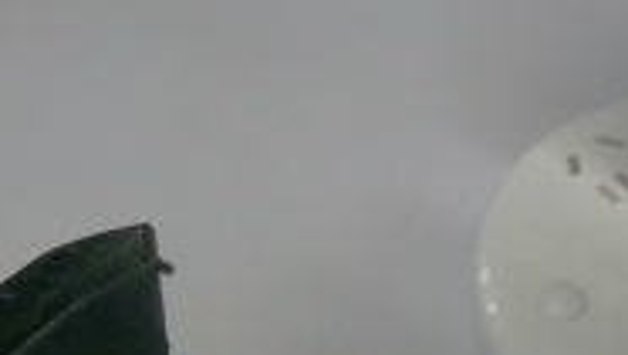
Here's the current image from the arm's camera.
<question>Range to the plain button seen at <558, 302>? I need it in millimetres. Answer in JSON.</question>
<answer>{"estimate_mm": 174}</answer>
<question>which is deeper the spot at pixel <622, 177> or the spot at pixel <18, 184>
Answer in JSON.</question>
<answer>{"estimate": "spot at pixel <18, 184>"}</answer>
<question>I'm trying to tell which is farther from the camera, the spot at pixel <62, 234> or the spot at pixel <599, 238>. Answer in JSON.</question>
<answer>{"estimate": "spot at pixel <62, 234>"}</answer>
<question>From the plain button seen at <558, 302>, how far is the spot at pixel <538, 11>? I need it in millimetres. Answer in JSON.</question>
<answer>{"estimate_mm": 160}</answer>
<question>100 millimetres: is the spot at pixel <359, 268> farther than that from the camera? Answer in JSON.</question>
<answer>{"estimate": true}</answer>
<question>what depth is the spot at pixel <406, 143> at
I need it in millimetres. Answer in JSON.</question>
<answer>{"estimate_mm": 266}</answer>
